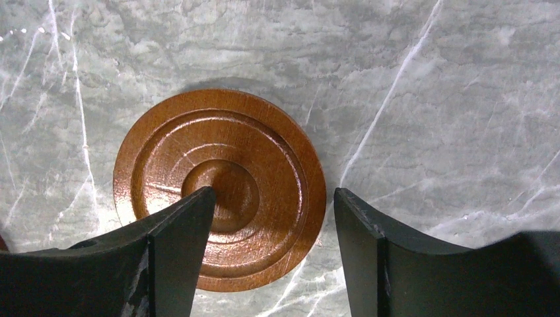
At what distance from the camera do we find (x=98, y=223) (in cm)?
16.4

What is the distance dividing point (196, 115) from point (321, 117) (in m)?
0.062

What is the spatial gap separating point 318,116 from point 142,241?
0.325 feet

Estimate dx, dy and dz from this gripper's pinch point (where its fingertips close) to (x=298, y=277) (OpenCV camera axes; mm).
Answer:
(13, 52, 18)

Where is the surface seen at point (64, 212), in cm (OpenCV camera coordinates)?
(-12.7, 3.2, 16.3)

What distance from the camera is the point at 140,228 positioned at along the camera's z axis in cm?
8.8

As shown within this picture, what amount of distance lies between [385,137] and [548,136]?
8.3cm

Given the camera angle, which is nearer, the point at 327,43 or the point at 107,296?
the point at 107,296

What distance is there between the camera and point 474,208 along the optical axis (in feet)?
0.509

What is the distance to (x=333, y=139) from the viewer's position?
0.149m

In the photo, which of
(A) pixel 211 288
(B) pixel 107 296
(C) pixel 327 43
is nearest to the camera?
(B) pixel 107 296

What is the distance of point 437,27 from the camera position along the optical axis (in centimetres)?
13.6

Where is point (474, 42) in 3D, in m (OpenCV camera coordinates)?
(0.091, -0.055, 0.137)

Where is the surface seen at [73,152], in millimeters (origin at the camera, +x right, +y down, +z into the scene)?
(-115, -2, 155)

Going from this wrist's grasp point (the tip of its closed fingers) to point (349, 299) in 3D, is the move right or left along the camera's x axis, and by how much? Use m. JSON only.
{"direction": "right", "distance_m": 0.031}

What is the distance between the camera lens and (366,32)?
137 mm

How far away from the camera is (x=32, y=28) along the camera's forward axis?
0.462ft

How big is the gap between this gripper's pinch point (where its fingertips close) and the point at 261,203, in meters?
0.008

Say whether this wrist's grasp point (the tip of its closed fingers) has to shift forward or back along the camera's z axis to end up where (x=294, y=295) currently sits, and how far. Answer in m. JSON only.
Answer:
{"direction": "forward", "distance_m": 0.021}

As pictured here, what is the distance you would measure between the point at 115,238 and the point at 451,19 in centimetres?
16.4

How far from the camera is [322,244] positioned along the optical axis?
0.162 metres

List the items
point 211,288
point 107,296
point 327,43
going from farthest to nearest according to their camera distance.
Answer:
1. point 211,288
2. point 327,43
3. point 107,296

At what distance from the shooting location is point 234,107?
0.452 ft

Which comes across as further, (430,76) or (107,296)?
(430,76)

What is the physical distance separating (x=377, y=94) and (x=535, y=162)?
9.2cm

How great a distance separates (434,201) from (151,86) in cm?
16.1

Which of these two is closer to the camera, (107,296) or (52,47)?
(107,296)
